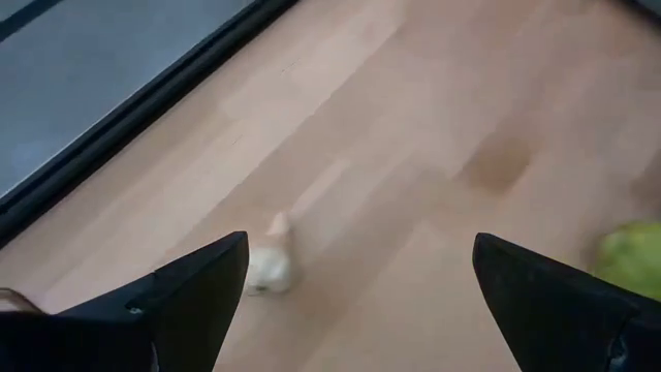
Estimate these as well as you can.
Which one is less deep in the scene, the garlic at 266,265 or the spot at pixel 529,351? Tell me briefly. The spot at pixel 529,351 is closer to the camera.
Which one is less deep in the scene, the spot at pixel 280,352 or the spot at pixel 207,167? Tell me briefly. The spot at pixel 280,352 is closer to the camera.
Which one is less deep in the scene, the spot at pixel 209,326 or the spot at pixel 448,168? Tell me briefly. The spot at pixel 209,326 is closer to the camera.
